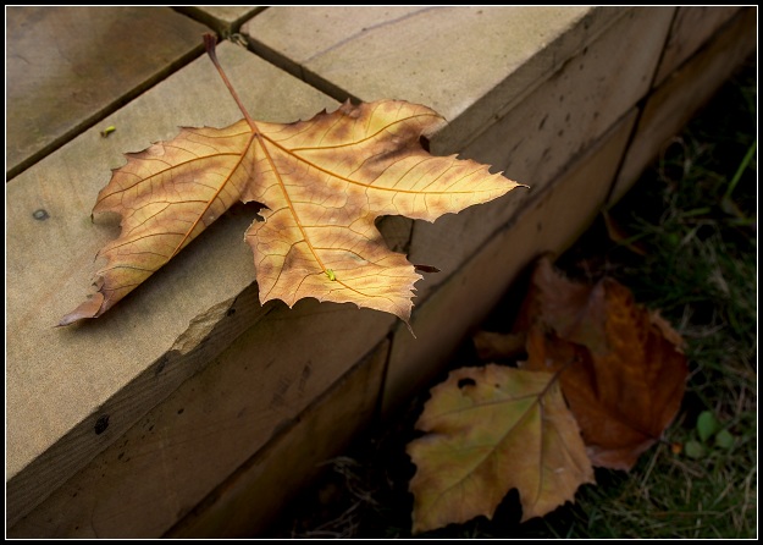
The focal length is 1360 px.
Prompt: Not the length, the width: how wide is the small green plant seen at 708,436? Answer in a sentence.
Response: The small green plant seen at 708,436 is approximately 0.027 m in width.

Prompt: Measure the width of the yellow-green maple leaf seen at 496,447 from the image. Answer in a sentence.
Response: The yellow-green maple leaf seen at 496,447 is roughly 0.095 m across.

